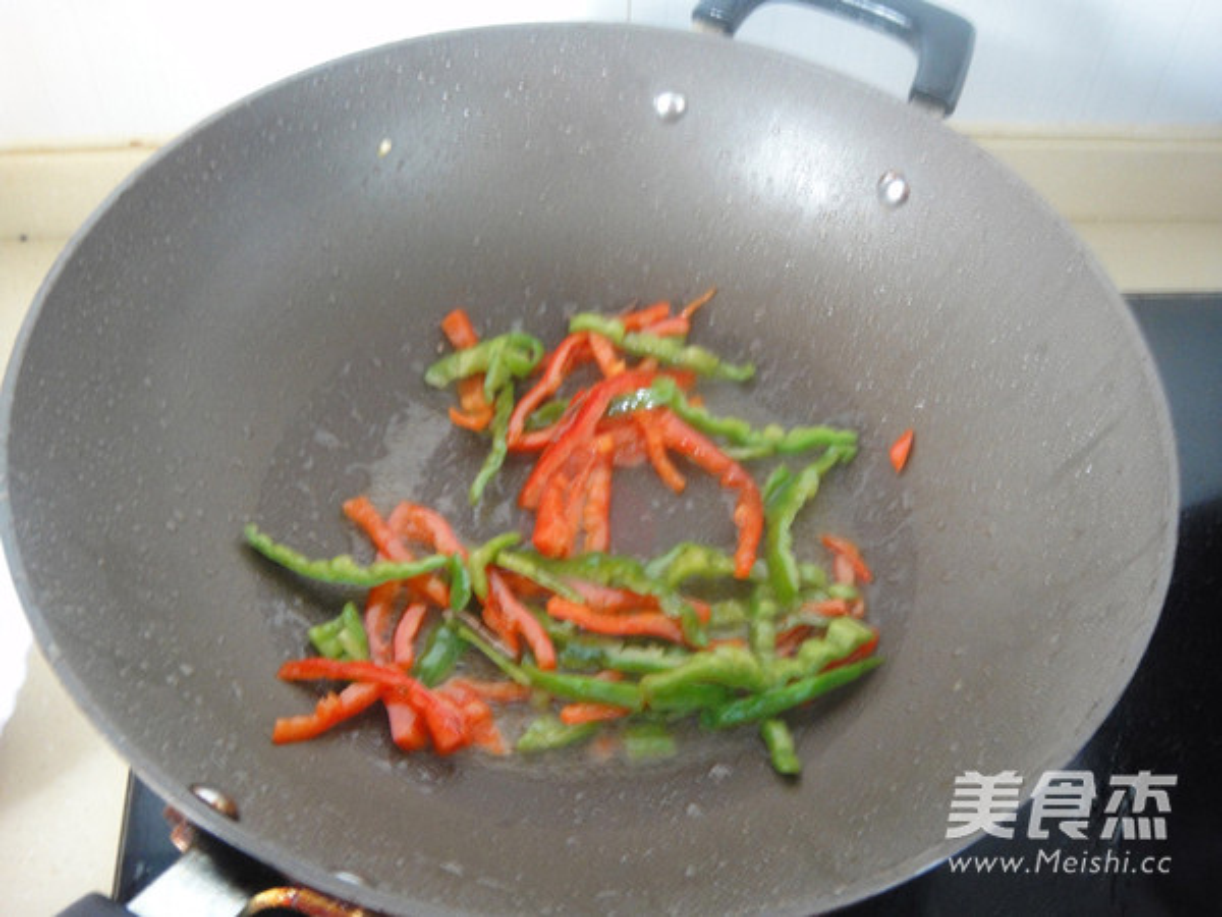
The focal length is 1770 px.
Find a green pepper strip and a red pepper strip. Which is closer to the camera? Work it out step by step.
Green pepper strip: pixel (734, 426), depth ≈ 50.0 cm
Red pepper strip: pixel (394, 691), depth ≈ 44.0 cm
Comparison: 44.0 < 50.0
Answer: red pepper strip
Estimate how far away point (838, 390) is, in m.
0.514
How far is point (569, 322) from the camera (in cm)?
53.1
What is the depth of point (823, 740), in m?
0.444
